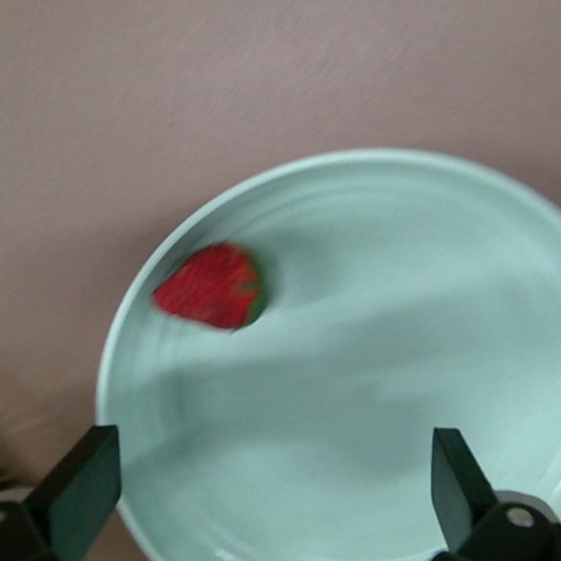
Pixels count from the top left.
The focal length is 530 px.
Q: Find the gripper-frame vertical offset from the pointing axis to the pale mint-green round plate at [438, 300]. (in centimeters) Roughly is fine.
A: The gripper's vertical error to the pale mint-green round plate at [438, 300], expressed in its own frame, is 3 cm up.
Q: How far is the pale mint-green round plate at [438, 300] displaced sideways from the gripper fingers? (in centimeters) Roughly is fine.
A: Roughly 6 cm to the right for the pale mint-green round plate at [438, 300].
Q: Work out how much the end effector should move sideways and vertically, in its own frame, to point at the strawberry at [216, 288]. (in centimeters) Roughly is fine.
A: The in-plane displacement from the gripper axis to the strawberry at [216, 288] amounts to 2 cm to the left and 4 cm up.
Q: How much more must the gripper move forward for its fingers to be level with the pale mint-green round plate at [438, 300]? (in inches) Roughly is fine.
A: 2 in along the approach axis.
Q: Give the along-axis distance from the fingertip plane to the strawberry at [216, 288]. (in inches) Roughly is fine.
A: The strawberry at [216, 288]: 1 in.
